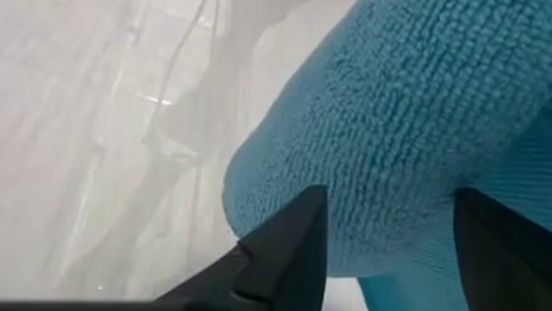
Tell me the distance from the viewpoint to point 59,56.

roughly 275 millimeters

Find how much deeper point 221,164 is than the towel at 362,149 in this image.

roughly 171 millimeters

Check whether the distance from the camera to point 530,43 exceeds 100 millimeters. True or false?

false

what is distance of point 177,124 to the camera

roughly 281 millimeters

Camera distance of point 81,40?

roughly 287 millimeters

